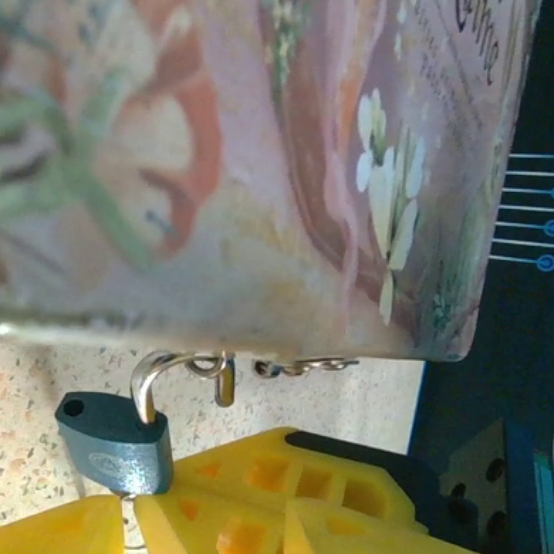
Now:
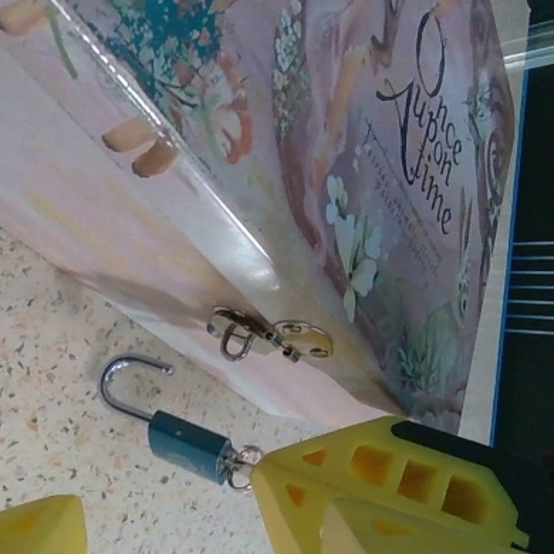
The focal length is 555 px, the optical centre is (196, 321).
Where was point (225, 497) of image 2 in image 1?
hidden
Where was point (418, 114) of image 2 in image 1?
out of view
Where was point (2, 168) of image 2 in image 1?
out of view
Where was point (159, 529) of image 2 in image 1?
out of view
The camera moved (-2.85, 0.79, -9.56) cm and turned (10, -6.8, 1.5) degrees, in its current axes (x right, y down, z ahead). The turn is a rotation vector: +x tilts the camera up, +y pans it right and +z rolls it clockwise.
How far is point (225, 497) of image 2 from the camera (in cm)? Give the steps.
Same point in image 1: hidden, so can't triangulate
Depth ~ 25.1 cm
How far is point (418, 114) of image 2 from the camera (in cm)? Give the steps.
Same point in image 1: out of view, so can't triangulate
Depth ~ 17.6 cm
